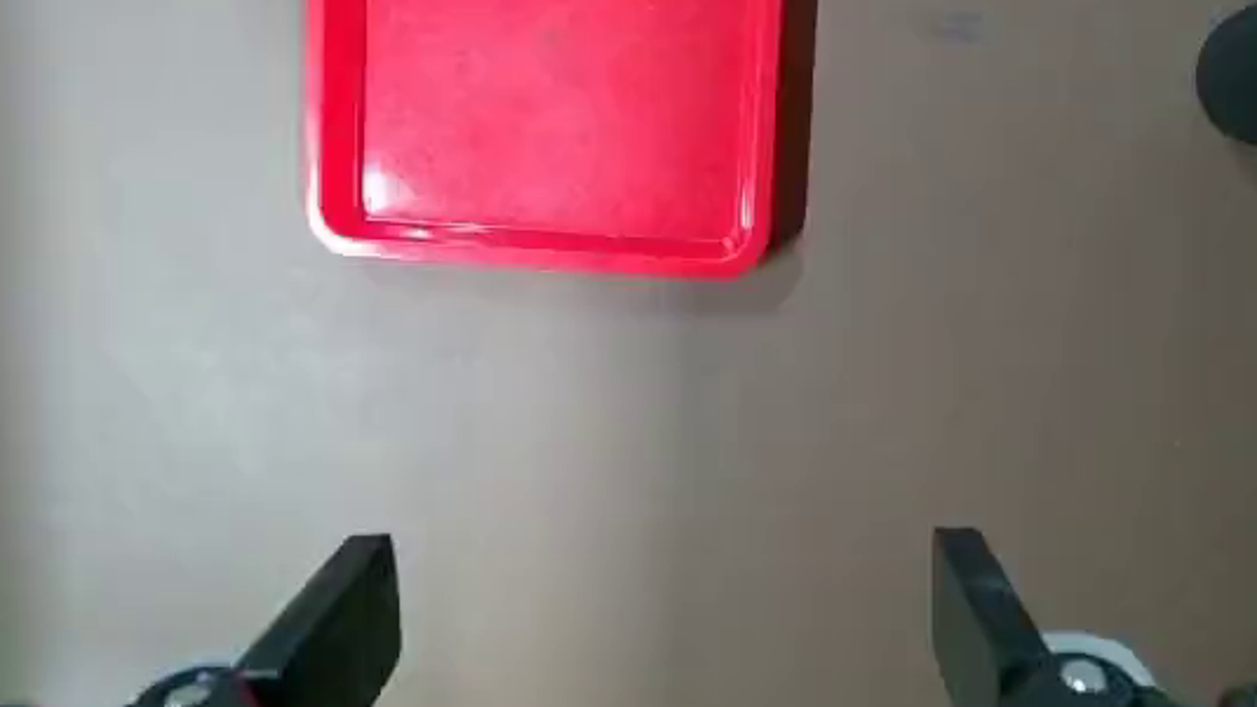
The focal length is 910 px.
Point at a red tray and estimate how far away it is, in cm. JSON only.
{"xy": [543, 52], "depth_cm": 64.7}
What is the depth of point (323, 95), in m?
0.639
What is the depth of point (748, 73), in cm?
63.3
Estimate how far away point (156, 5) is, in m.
0.678
